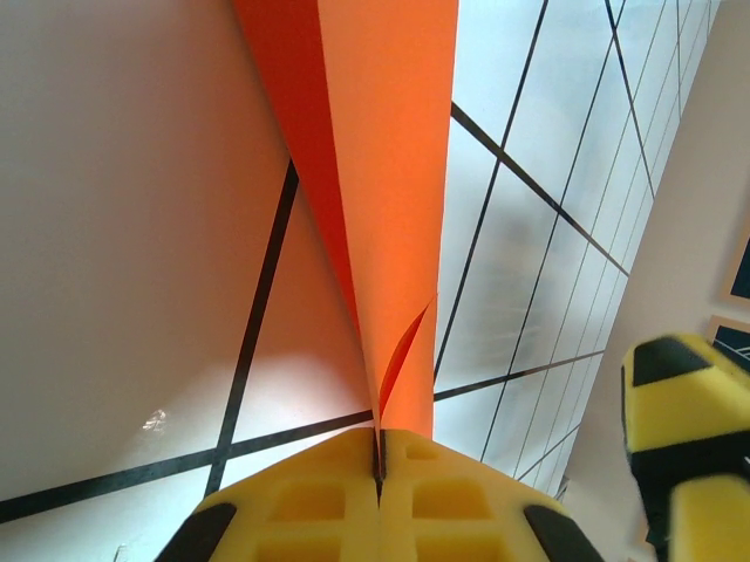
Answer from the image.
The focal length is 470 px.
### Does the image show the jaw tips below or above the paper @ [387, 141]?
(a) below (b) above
(a)

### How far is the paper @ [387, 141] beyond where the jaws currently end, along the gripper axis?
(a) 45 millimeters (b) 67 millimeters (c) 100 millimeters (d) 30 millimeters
(a)

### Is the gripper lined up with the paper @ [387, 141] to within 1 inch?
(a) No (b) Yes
(a)

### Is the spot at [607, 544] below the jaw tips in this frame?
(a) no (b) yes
(b)

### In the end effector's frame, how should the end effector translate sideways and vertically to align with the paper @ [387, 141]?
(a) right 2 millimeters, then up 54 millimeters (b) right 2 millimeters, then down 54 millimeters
(a)

